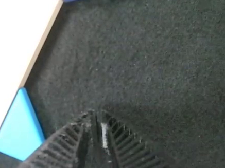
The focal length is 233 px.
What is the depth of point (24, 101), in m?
0.122
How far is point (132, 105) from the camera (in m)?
0.134
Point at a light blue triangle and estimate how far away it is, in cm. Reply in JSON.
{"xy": [19, 126], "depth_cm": 12.2}
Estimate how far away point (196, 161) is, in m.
0.139
